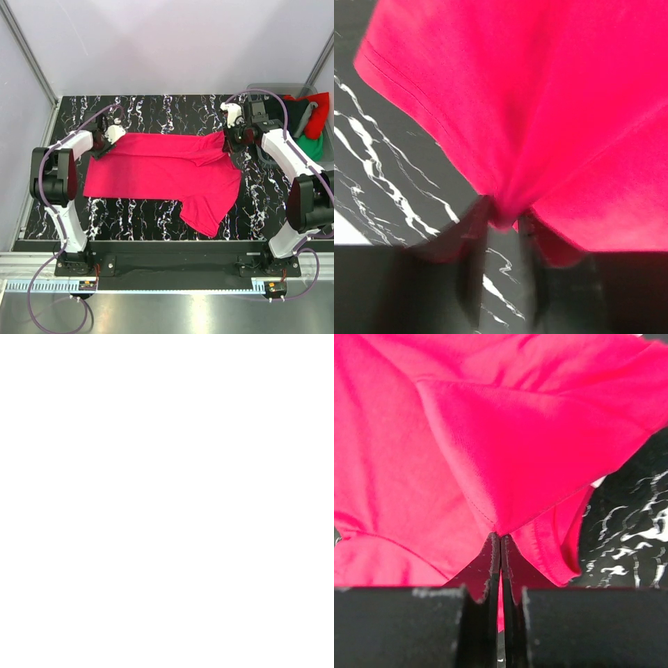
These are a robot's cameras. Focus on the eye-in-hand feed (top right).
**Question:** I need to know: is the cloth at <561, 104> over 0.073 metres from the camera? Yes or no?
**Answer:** Yes

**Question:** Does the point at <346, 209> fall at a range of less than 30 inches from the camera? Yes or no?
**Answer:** Yes

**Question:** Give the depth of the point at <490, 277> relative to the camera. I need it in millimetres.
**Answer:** 224 millimetres or so.

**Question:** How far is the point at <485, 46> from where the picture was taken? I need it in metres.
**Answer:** Close to 0.121 metres.

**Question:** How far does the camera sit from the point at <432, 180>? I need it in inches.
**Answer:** It's about 7.5 inches away.

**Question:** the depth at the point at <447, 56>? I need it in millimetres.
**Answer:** Approximately 133 millimetres.

